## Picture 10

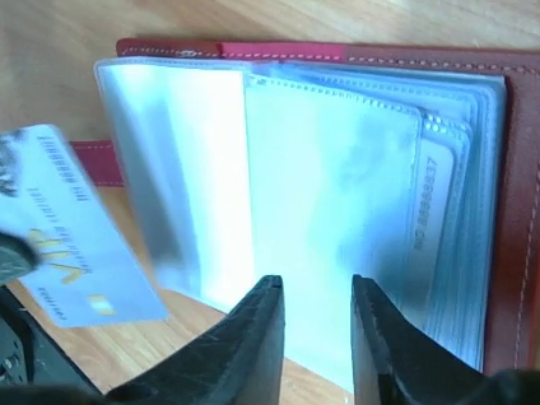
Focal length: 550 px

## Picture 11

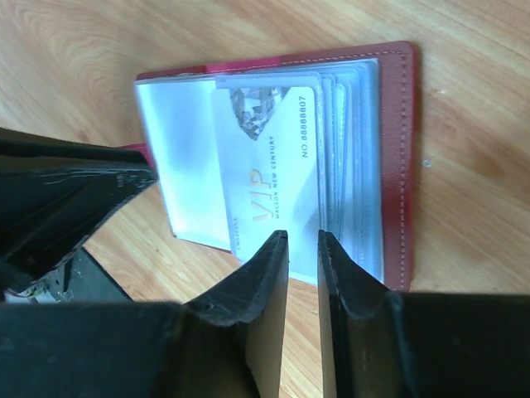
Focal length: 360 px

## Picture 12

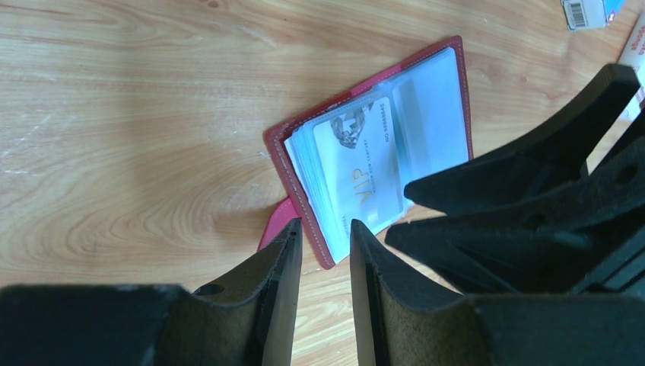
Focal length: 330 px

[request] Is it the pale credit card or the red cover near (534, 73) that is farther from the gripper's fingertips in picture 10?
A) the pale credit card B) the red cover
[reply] A
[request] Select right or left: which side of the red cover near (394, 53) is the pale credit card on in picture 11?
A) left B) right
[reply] A
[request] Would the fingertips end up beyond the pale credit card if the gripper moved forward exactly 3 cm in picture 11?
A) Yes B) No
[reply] B
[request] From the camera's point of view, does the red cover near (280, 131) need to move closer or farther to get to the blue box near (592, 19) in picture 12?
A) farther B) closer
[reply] A
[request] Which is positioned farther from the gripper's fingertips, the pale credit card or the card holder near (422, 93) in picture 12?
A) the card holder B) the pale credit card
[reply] A
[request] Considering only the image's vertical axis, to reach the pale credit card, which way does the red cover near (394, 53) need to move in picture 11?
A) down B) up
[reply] A
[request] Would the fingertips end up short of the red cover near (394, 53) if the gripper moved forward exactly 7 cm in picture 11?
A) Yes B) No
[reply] B
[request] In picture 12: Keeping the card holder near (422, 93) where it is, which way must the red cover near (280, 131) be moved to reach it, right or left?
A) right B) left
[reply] A
